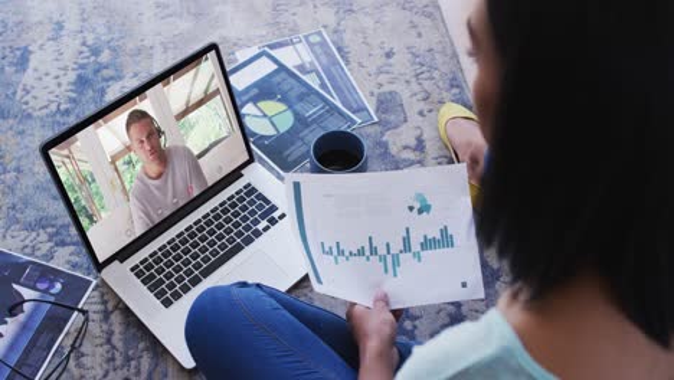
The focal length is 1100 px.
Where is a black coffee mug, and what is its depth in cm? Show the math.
Position in the image: (337, 153)
Opposite edges: (310, 153), (366, 153)
Size in pixels = 366 - 310 = 56 px
Physical size ≈ 9.4 cm
Depth = focal length * physical size / size in pixels = 1100 * 9.4 / 56 = 184.6 cm
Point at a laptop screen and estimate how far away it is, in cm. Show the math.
Position in the image: (150, 154)
Opposite edges: (75, 218), (228, 85)
Size in pixels = sqrt((228 - 75)^2 + (218 - 85)^2) = 203 px
Physical size ≈ 33.1 cm
Depth = focal length * physical size / size in pixels = 1100 * 33.1 / 203 = 179.4 cm
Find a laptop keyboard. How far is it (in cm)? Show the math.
Position in the image: (206, 243)
Opposite edges: (147, 287), (268, 199)
Size in pixels = sqrt((268 - 147)^2 + (287 - 199)^2) = 150 px
Physical size ≈ 25.2 cm
Depth = focal length * physical size / size in pixels = 1100 * 25.2 / 150 = 184.8 cm
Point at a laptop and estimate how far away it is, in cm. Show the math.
Position in the image: (173, 196)
Opposite edges: (136, 89), (193, 366)
Size in pixels = sqrt((193 - 136)^2 + (366 - 89)^2) = 283 px
Physical size ≈ 46.8 cm
Depth = focal length * physical size / size in pixels = 1100 * 46.8 / 283 = 181.9 cm
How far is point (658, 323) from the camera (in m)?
1.273
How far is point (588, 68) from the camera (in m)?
1.156
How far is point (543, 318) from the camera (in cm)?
128.9
